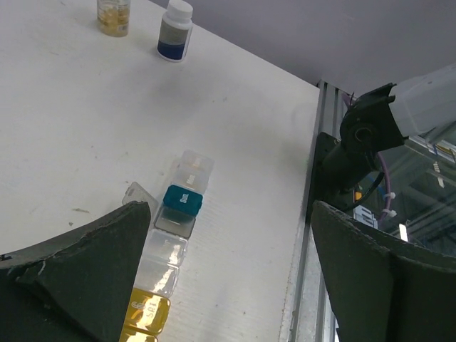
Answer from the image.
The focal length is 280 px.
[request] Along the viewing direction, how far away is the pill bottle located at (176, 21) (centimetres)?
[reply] The camera is 43.8 cm from the pill bottle located at (176, 21).
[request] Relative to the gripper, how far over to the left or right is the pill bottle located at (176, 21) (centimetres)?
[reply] 8.7 cm left, roughly.
